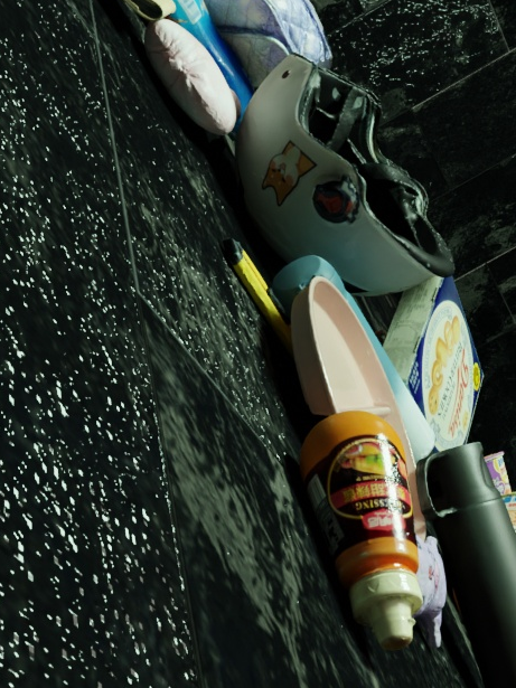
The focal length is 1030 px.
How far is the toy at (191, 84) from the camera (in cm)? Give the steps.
Edges: (155, 20), (227, 135)
Actual size across the line of sight ~ 13.0 cm
Apparent size = sqrt((227 - 155)**2 + (135 - 20)**2) = 136 px
Depth = focal length * actual size / apparent size = 1030 * 13.0 / 136 = 98.5 cm
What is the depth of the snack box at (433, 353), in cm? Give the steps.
Edges: (410, 289), (459, 446)
Actual size across the line of sight ~ 17.8 cm
Apparent size = sqrt((459 - 410)**2 + (446 - 289)**2) = 164 px
Depth = focal length * actual size / apparent size = 1030 * 17.8 / 164 = 111.8 cm
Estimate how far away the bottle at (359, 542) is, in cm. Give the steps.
Edges: (338, 413), (401, 649)
Actual size across the line of sight ~ 14.5 cm
Apparent size = sqrt((401 - 338)**2 + (649 - 413)**2) = 244 px
Depth = focal length * actual size / apparent size = 1030 * 14.5 / 244 = 61.2 cm
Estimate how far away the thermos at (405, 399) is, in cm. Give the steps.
Edges: (290, 264), (435, 449)
Actual size across the line of sight ~ 21.9 cm
Apparent size = sqrt((435 - 290)**2 + (449 - 264)**2) = 235 px
Depth = focal length * actual size / apparent size = 1030 * 21.9 / 235 = 96.0 cm
